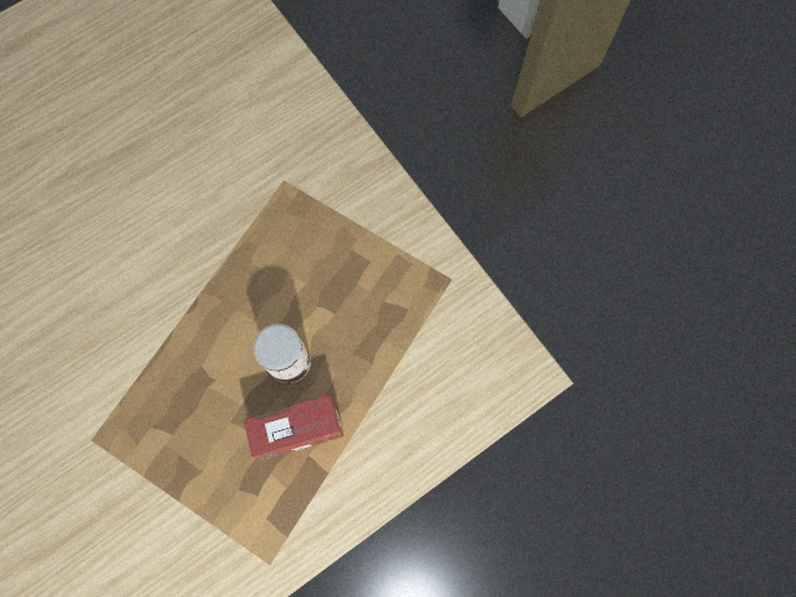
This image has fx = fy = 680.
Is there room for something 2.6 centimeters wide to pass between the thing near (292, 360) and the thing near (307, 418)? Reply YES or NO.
YES
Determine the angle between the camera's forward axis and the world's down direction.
16°
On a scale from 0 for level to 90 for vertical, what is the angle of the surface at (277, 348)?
0°
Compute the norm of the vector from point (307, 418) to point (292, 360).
8.6 centimeters
